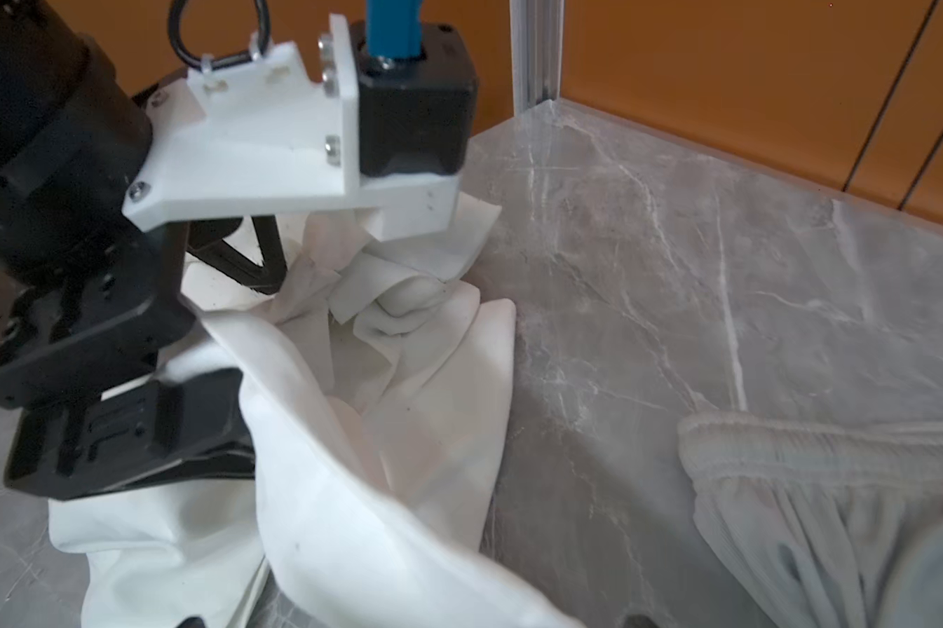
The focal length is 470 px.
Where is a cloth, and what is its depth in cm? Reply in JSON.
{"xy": [375, 352], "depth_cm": 30.0}
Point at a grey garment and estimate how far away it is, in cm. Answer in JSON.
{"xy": [913, 542], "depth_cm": 16.6}
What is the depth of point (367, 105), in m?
0.111
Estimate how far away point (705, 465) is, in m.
0.208
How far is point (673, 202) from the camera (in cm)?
37.2
